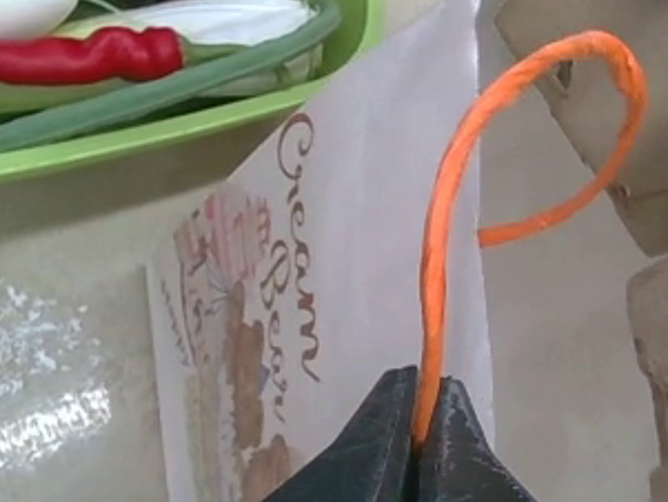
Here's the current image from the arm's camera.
The z-distance from the camera to the spot at (x=92, y=272) is 16.8 inches.
The spot at (x=387, y=432) is at a depth of 4.3 inches.
The estimated depth of the spot at (x=629, y=14) from the camera is 7.1 inches.
The camera is separated from the spot at (x=660, y=12) by 6.9 inches.
